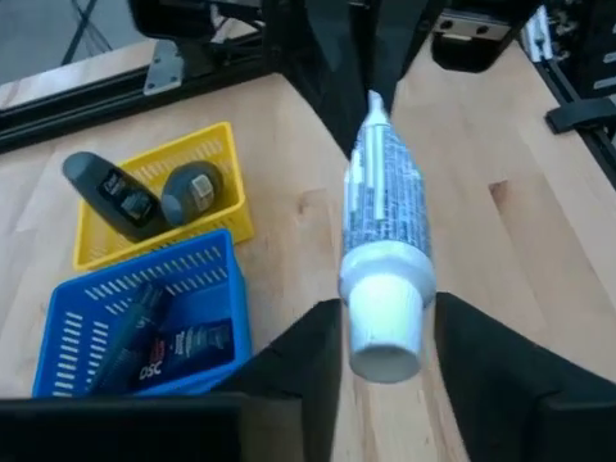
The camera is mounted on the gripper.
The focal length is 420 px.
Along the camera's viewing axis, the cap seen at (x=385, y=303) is 9 cm out.
